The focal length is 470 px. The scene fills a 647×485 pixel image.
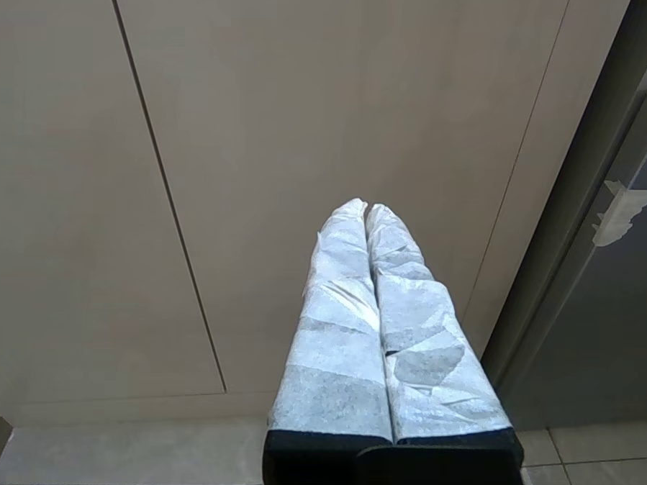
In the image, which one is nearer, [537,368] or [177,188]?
[177,188]

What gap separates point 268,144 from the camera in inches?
22.20

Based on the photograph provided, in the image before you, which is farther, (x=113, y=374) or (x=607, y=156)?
(x=113, y=374)

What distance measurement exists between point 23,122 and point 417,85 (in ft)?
1.444

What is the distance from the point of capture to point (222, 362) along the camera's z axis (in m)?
0.888

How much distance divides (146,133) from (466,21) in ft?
1.216

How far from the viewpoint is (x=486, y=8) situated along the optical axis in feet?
1.560

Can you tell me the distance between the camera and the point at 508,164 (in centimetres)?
61.4

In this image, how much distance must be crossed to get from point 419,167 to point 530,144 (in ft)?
0.464

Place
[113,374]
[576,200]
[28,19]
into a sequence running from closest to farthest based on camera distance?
[28,19], [576,200], [113,374]

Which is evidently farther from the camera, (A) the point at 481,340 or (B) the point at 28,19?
(A) the point at 481,340

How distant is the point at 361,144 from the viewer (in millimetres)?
575

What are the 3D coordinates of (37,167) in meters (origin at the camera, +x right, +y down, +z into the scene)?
(-0.343, -0.090, 0.558)

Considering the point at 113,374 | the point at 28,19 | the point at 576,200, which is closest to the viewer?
the point at 28,19

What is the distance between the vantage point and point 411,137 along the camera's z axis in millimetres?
574

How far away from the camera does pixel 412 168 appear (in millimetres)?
605

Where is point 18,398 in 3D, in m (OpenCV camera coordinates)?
(-0.610, 0.312, 0.926)

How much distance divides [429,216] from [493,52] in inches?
9.29

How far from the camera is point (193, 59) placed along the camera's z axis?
1.593 ft

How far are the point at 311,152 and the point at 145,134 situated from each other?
0.640 feet

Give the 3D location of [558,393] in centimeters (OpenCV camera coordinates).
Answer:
(45.4, 29.1, 89.6)

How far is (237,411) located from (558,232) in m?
0.742

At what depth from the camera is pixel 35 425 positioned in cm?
100.7
